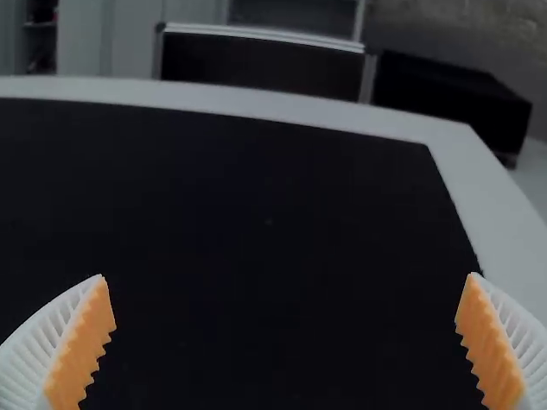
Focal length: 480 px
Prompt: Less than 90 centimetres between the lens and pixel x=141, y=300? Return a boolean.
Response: True

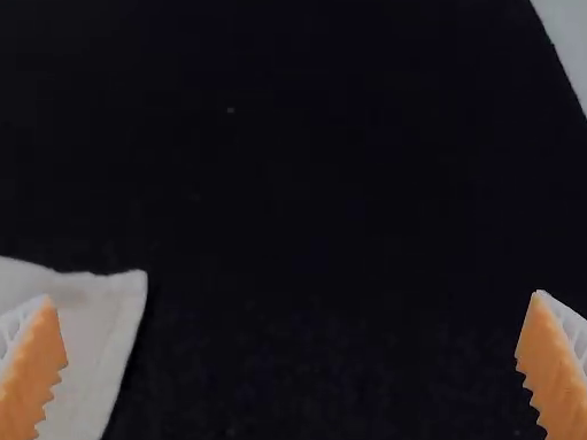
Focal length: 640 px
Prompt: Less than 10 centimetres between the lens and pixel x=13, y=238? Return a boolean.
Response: False

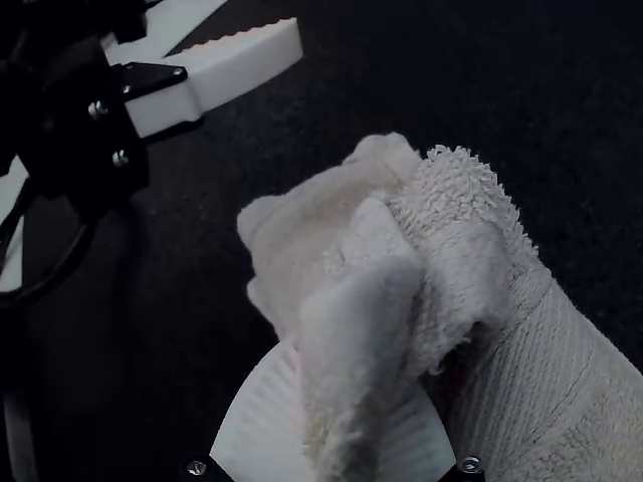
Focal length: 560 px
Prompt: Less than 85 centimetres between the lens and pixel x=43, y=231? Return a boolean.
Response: True

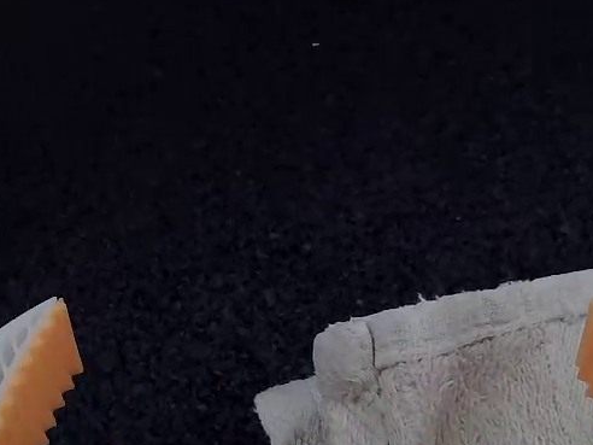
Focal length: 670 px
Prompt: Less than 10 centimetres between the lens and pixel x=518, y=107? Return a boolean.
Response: False

